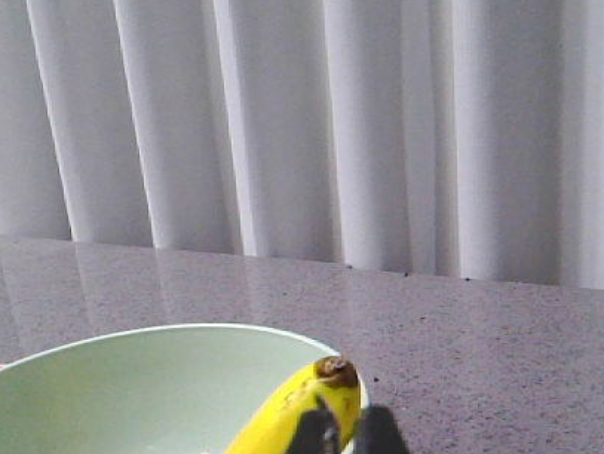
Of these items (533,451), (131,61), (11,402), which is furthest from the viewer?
(131,61)

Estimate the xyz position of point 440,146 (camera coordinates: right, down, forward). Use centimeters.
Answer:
(13.7, -8.0, 71.9)

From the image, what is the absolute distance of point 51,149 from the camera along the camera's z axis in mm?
999

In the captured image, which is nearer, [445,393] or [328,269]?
[445,393]

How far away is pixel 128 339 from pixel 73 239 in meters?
0.68

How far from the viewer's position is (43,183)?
1024mm

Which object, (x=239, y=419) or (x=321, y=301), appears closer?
(x=239, y=419)

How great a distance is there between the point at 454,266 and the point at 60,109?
0.53 metres

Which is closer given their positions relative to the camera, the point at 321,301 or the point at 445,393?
the point at 445,393

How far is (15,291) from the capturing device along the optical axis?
0.81m

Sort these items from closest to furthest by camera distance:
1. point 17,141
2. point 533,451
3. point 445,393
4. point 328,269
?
1. point 533,451
2. point 445,393
3. point 328,269
4. point 17,141

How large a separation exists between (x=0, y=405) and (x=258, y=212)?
0.50 m

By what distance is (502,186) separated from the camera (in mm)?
685

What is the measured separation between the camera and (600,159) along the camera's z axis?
633 millimetres

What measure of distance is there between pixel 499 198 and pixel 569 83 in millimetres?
120

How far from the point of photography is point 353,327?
616 mm

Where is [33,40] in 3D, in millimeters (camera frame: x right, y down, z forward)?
(-337, -233, 951)

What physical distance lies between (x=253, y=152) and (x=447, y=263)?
0.25m

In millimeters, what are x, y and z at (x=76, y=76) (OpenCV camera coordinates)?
(-277, -184, 924)

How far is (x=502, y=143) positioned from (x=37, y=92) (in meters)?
0.62

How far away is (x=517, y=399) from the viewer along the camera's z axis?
46.9cm

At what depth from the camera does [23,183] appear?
1.04m

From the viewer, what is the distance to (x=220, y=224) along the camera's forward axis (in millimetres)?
889
